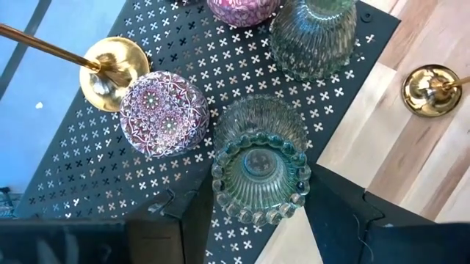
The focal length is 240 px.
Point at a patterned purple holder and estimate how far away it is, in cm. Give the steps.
Location: (163, 114)
Opposite edges: (133, 85), (194, 146)
Size in the image = √((194 - 133)² + (146 - 85)²) = 86 px
Physical size ≈ 6.0 cm
Distance from the camera = focal length × physical size / size in the image = 240 × 6.0 / 86 = 16.7 cm
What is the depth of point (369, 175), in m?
0.31
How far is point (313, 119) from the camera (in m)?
0.19
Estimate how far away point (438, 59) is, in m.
0.30
